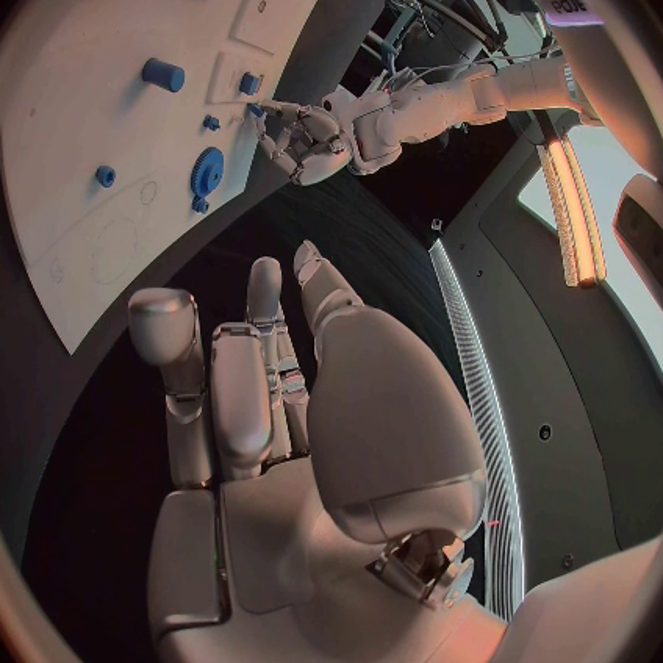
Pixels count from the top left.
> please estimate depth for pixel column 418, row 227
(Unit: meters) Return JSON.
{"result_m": 2.59}
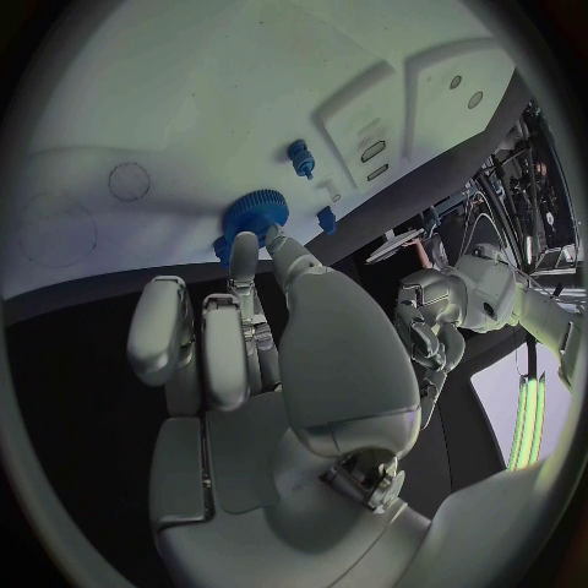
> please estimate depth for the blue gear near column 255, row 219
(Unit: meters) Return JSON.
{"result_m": 0.12}
